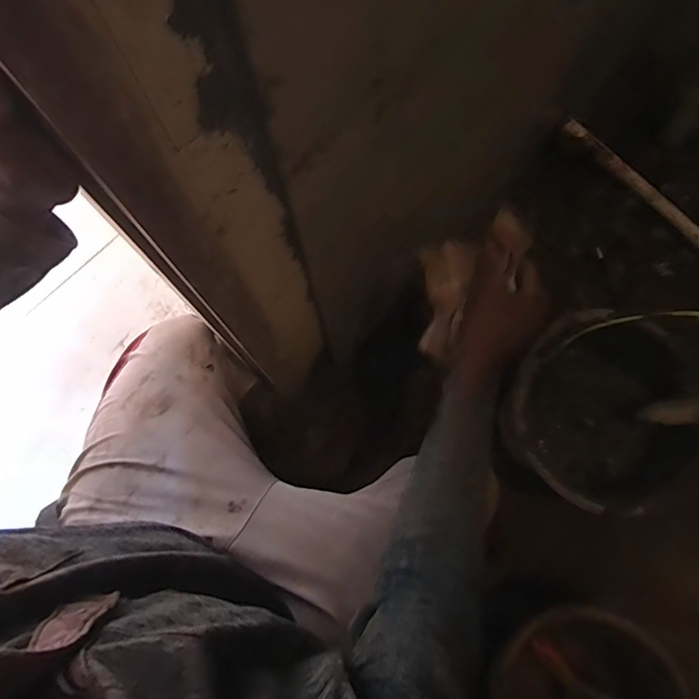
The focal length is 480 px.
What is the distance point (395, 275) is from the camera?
2.926 ft

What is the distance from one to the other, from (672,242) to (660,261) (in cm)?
4.1

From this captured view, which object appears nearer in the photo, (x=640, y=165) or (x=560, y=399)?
(x=560, y=399)

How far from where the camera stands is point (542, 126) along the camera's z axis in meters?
0.927

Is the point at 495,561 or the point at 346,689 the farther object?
the point at 495,561

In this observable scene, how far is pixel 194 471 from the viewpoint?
59.7 centimetres

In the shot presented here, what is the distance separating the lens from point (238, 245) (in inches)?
16.46

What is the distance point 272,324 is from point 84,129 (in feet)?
1.167

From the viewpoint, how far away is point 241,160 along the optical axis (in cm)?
35.0

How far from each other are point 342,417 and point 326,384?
2.83 inches

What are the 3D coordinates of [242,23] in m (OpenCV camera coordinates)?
(-0.058, -0.175, 0.263)

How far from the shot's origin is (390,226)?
2.853 feet

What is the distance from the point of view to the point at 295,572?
543 millimetres

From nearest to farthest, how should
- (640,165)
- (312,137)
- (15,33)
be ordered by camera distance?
(15,33) → (312,137) → (640,165)

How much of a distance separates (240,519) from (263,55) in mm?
478

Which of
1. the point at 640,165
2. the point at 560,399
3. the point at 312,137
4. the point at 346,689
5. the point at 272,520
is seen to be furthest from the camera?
the point at 640,165

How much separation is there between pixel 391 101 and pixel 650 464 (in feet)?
2.006

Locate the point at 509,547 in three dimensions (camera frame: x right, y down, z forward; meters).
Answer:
(0.235, 0.291, 0.705)

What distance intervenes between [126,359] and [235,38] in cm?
51.2

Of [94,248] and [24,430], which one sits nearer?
[24,430]

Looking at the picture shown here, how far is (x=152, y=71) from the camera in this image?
0.821ft

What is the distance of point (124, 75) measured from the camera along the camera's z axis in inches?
9.49

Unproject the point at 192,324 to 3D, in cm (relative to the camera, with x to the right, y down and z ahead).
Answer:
(-22.9, -3.5, 71.2)
